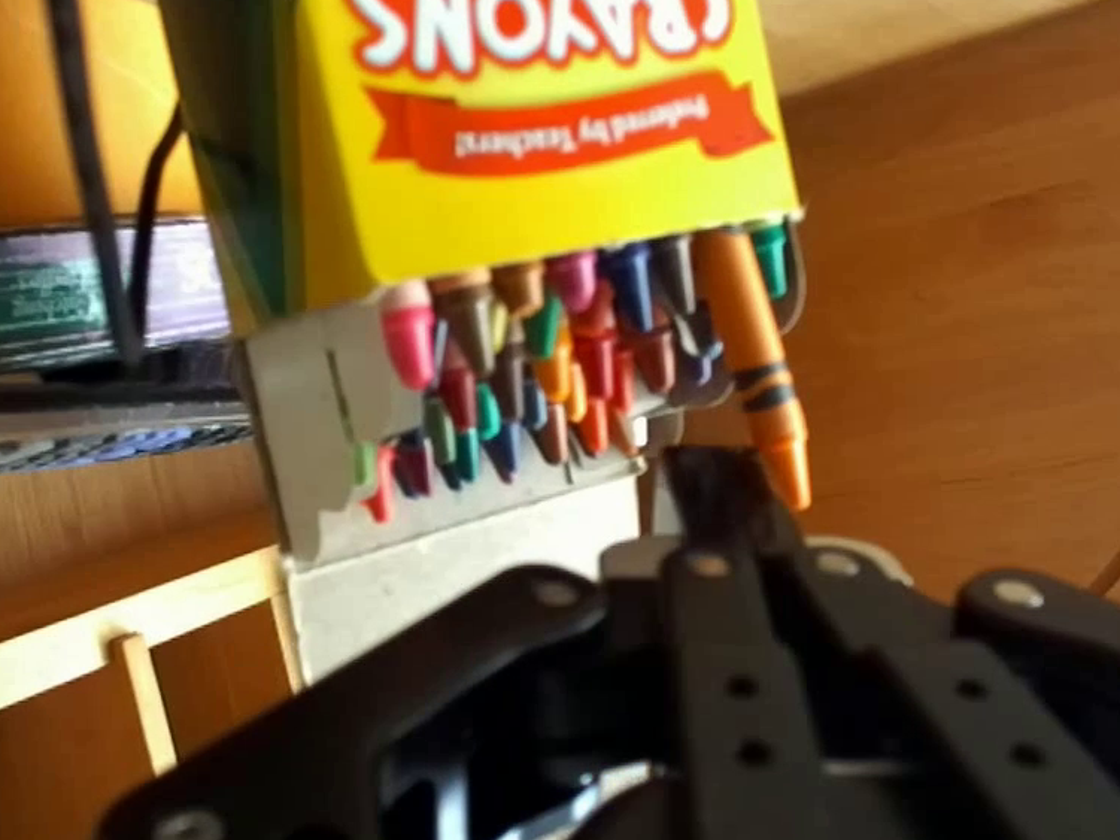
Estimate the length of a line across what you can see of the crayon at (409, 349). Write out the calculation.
Real size ≈ 1.3 cm
Edges: (404, 282), (413, 388)
Size in pixels = √((413 - 404)² + (388 - 282)²) = 106 px
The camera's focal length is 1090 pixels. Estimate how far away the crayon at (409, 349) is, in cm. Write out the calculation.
Distance = focal length · real size / size in pixels = 1090 · 1.3 / 106 = 13.4 cm
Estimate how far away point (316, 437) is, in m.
0.157
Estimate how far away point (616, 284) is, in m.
0.151
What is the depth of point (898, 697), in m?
0.098
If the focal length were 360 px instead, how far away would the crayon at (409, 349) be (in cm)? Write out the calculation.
Distance = focal length · real size / size in pixels = 360 · 1.3 / 106 = 4.4 cm
